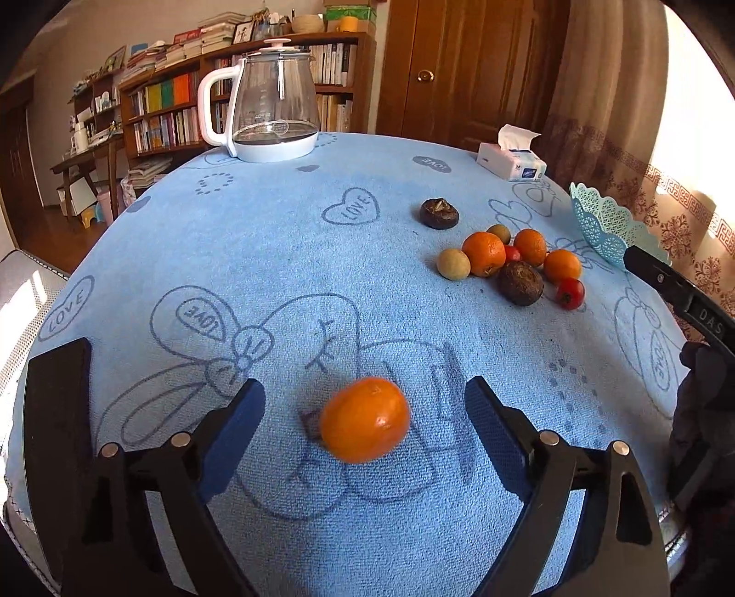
| farther item, point (550, 398) vs point (513, 346) | point (513, 346) |
| point (472, 243) z distance from camera (m) | 0.214 |
| depth reading for point (472, 511) (m) | 0.101 |
| point (284, 472) camera distance (m) | 0.110 |
| point (283, 110) z-depth (m) | 0.339 |
